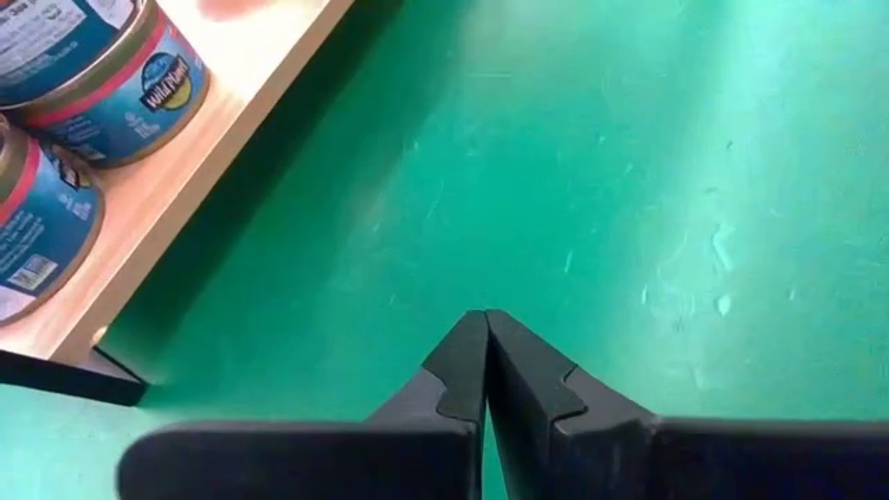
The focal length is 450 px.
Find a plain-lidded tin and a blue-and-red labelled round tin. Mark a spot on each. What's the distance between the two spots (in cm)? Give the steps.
Plain-lidded tin: pixel (113, 115), depth ~ 19.3 cm
Blue-and-red labelled round tin: pixel (50, 196), depth ~ 17.6 cm
Offset in the image plane ~ 3.9 cm
Depth offset = 19.3 - 17.6 = 1.7 cm
Straight-line distance = sqrt(offset in the image plane**2 + depth offset**2) = sqrt(3.9**2 + 1.7**2) = 4.3 cm
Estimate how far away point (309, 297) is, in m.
0.20
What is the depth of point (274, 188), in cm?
24.4
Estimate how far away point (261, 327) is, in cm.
20.1
